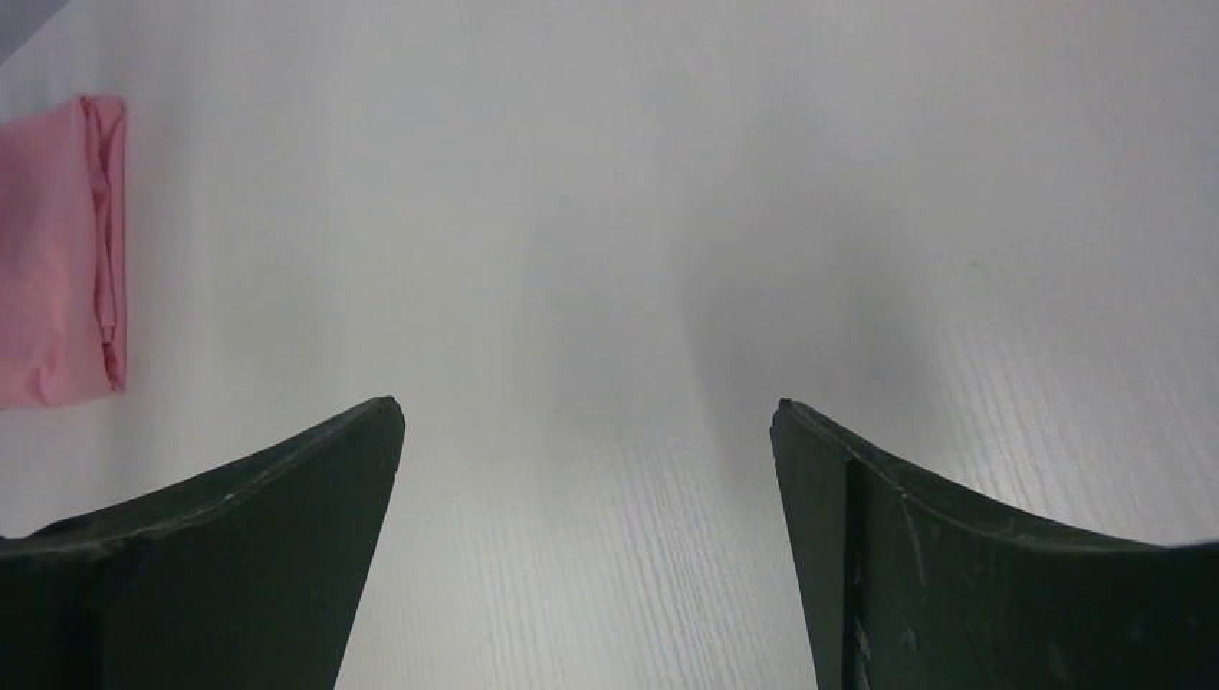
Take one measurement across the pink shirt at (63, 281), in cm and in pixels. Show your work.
Actual size ≈ 23.0 cm
Edges: (63, 102), (63, 406)
Apparent size = 406 - 102 = 304 px
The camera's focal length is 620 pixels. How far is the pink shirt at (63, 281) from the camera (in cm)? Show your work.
Depth = focal length * actual size / apparent size = 620 * 23.0 / 304 = 46.9 cm
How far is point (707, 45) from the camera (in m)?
0.255
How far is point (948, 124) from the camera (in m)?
0.213
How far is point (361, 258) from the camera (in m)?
0.325
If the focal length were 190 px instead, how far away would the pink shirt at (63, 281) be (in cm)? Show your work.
Depth = focal length * actual size / apparent size = 190 * 23.0 / 304 = 14.4 cm
